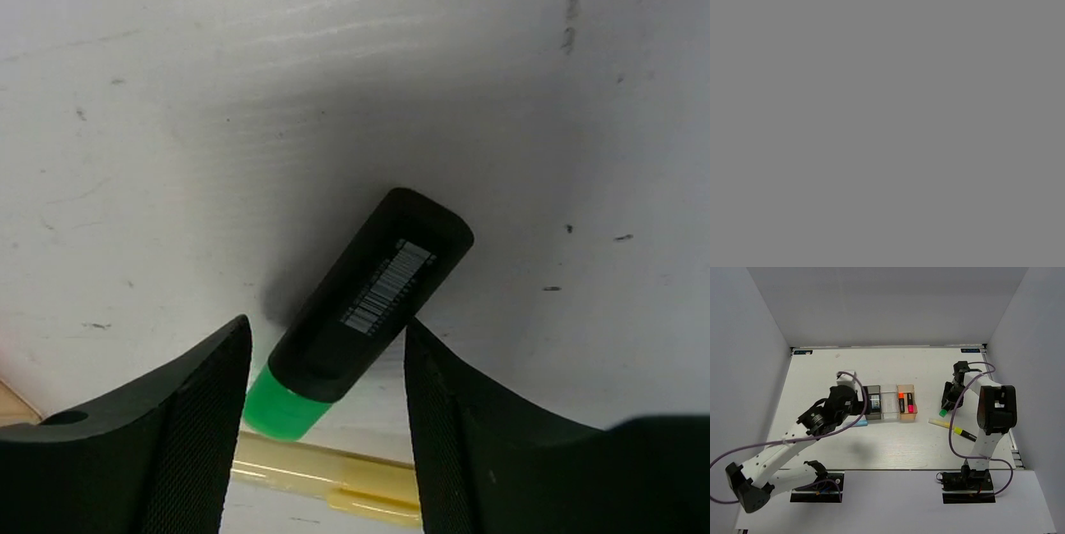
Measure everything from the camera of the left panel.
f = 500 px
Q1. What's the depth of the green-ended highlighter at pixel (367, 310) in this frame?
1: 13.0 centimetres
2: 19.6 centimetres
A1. 1: 13.0 centimetres

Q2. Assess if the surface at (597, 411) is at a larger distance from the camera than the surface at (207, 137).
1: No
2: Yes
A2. 2: Yes

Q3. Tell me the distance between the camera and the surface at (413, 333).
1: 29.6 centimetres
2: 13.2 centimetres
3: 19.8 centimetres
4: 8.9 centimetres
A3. 2: 13.2 centimetres

